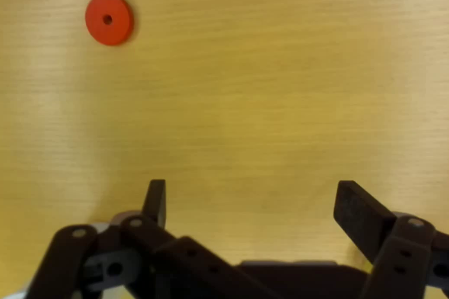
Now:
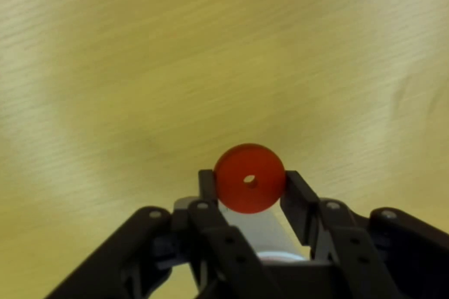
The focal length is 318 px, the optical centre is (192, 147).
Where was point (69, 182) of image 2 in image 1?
out of view
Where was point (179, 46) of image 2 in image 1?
[79, 82]
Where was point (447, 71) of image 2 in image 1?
[320, 183]
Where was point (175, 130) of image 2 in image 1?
[63, 154]
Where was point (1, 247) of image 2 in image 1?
out of view
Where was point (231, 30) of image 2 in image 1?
[127, 84]
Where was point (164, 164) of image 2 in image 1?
[48, 181]
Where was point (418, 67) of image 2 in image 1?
[293, 171]
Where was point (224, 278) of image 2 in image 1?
on the gripper
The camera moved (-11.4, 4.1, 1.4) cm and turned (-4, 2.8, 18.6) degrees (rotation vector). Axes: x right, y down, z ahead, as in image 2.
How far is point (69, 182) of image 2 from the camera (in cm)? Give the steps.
Match in image 1: out of view, so can't triangulate
Estimated depth ≈ 29.5 cm
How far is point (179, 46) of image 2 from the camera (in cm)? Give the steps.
Match in image 1: (79, 82)
Lens distortion: small
Without the rotation = (79, 82) rotated by (4, -2.8, -18.6) degrees = (41, 101)
Disparity in x = 41 - 179 = -138 px
Pixels from centre = 41 - 192 = -151 px
Depth = (focal length × move right - pixels from centre × move ahead) / disparity = (318 × (-11.4) - (-151) × 1.4) / (-138) = (-3625.2 - (-211.4)) / (-138) = -3413.8 / (-138) = 24.7 cm
